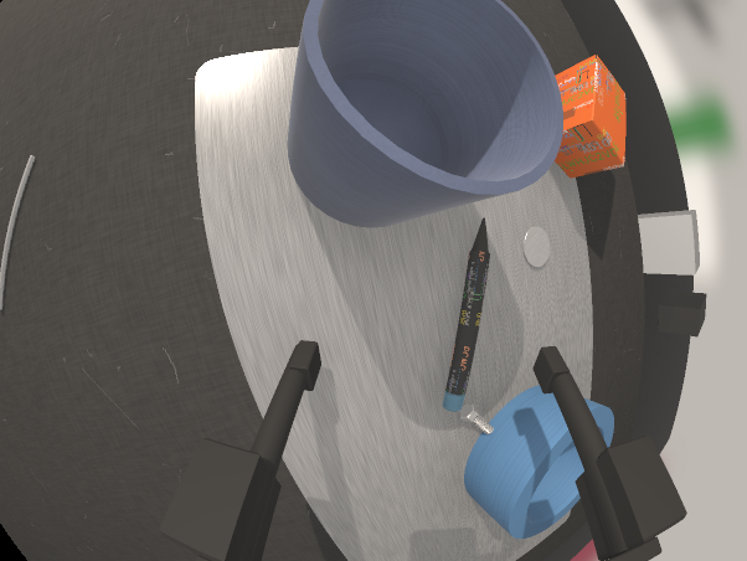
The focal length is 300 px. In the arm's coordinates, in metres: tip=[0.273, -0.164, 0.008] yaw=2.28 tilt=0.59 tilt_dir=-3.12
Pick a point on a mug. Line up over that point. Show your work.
Mug: at (418, 93)
Going straight down, the gripper lands at: (404, 342)
Error right in the image ≈ -0.001 m
Error up in the image ≈ 0.120 m
Image right, in the arm's axes = (cos(yaw), sin(yaw)) = (cos(2.28), sin(2.28)) = (-0.651, 0.759)
Image up, in the arm's axes = (-sin(yaw), cos(yaw)) = (-0.759, -0.651)
Move = error right × image right + error up × image up = -0.001 × (-0.651, 0.759) + 0.120 × (-0.759, -0.651) = (-0.090, -0.079) m
Target = tip + move = (0.273, -0.164) + (-0.090, -0.079) = (0.183, -0.243) m
Distance to move = √((-0.090)² + (-0.079)²) = 0.120 m
Lined up to begin with (within 0.02 m)? 0.120 ≥ 0.02, so no
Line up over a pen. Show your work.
Pen: at (468, 322)
Going straight down, the gripper lands at: (404, 342)
Error right in the image ≈ 0.030 m
Error up in the image ≈ 0.010 m
Image right, in the arm's axes = (cos(yaw), sin(yaw)) = (cos(2.28), sin(2.28)) = (-0.651, 0.759)
Image up, in the arm's axes = (-sin(yaw), cos(yaw)) = (-0.759, -0.651)
Move = error right × image right + error up × image up = 0.030 × (-0.651, 0.759) + 0.010 × (-0.759, -0.651) = (-0.027, 0.016) m
Target = tip + move = (0.273, -0.164) + (-0.027, 0.016) = (0.246, -0.148) m
Distance to move = √((-0.027)² + 0.016²) = 0.031 m
Lined up to begin with (within 0.02 m)? 0.031 ≥ 0.02, so no
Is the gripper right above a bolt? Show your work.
Bolt: at (472, 416)
Going straight down, the gripper lands at: (404, 342)
Error right in the image ≈ 0.038 m
Error up in the image ≈ -0.045 m
Image right, in the arm's axes = (cos(yaw), sin(yaw)) = (cos(2.28), sin(2.28)) = (-0.651, 0.759)
Image up, in the arm's axes = (-sin(yaw), cos(yaw)) = (-0.759, -0.651)
Move = error right × image right + error up × image up = 0.038 × (-0.651, 0.759) + (-0.045) × (-0.759, -0.651) = (0.009, 0.058) m
Target = tip + move = (0.273, -0.164) + (0.009, 0.058) = (0.282, -0.106) m
Distance to move = √(0.009² + 0.058²) = 0.059 m
Lined up (within 0.02 m)? 0.059 ≥ 0.02, so no
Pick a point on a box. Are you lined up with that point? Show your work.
Box: at (591, 119)
Going straight down, the gripper lands at: (404, 342)
Error right in the image ≈ 0.089 m
Error up in the image ≈ 0.121 m
Image right, in the arm's axes = (cos(yaw), sin(yaw)) = (cos(2.28), sin(2.28)) = (-0.651, 0.759)
Image up, in the arm's axes = (-sin(yaw), cos(yaw)) = (-0.759, -0.651)
Move = error right × image right + error up × image up = 0.089 × (-0.651, 0.759) + 0.121 × (-0.759, -0.651) = (-0.150, -0.011) m
Target = tip + move = (0.273, -0.164) + (-0.150, -0.011) = (0.123, -0.175) m
Distance to move = √((-0.150)² + (-0.011)²) = 0.150 m
Lined up (within 0.02 m)? 0.150 ≥ 0.02, so no
